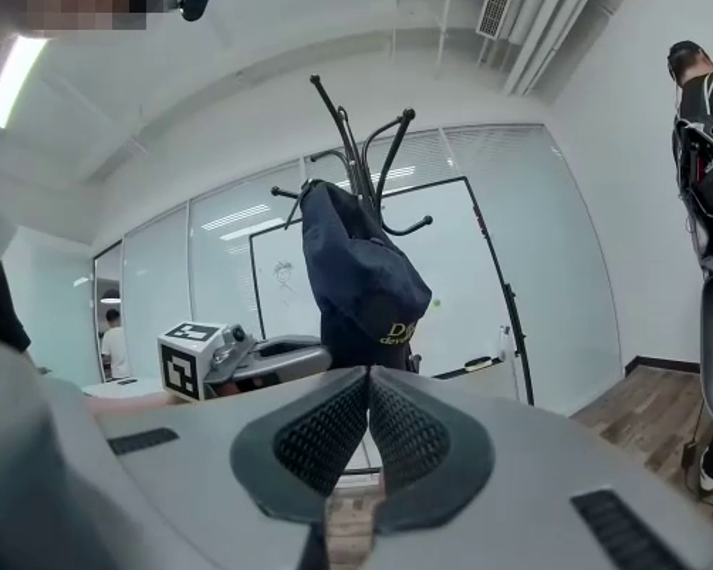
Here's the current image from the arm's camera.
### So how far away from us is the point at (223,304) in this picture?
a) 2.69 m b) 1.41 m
b

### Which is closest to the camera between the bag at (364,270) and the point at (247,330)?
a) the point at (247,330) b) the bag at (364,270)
b

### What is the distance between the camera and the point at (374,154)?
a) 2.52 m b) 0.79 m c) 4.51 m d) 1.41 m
d

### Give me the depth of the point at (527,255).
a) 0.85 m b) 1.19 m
b

